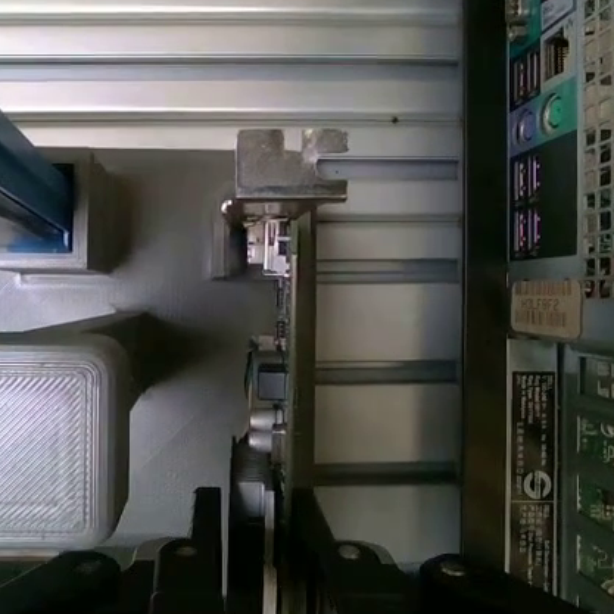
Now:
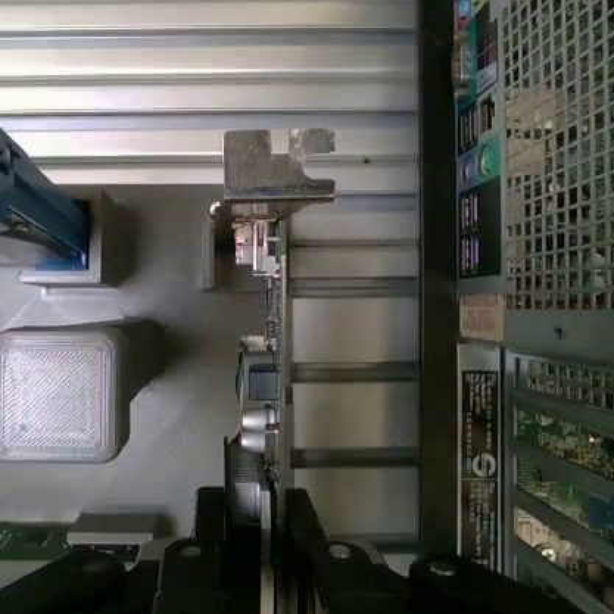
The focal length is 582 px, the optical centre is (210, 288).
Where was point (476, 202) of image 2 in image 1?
[535, 167]
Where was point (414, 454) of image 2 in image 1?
[454, 470]
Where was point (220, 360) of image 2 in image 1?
[229, 363]
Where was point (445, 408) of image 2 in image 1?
[493, 415]
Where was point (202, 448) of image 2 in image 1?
[206, 463]
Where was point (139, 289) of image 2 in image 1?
[134, 276]
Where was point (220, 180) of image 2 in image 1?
[225, 144]
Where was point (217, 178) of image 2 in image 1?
[222, 143]
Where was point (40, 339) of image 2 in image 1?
out of view
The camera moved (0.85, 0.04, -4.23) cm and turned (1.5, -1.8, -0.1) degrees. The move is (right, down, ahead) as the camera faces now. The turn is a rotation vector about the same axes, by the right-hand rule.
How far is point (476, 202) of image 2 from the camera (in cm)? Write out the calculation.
Same point in image 1: (535, 167)
Lens distortion: small
Without the rotation = (535, 167) rotated by (-1.5, 1.8, 0.1) degrees = (558, 181)
Parallax in x = 558 - 476 = 82 px
Pixels from centre = 558 - 210 = 348 px
Depth = (focal length * move right - pixels from centre * move ahead) / parallax = (582 * 0.85 - 348 * (-4.23)) / 82 = (494.7 - (-1472.04)) / 82 = 1966.74 / 82 = 24.0 cm
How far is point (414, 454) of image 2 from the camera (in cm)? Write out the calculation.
Same point in image 1: (454, 470)
Lens distortion: small
Without the rotation = (454, 470) rotated by (-1.5, 1.8, 0.1) degrees = (478, 490)
Parallax in x = 478 - 414 = 64 px
Pixels from centre = 478 - 210 = 268 px
Depth = (focal length * move right - pixels from centre * move ahead) / parallax = (582 * 0.85 - 268 * (-4.23)) / 64 = (494.7 - (-1133.64)) / 64 = 1628.34 / 64 = 25.4 cm
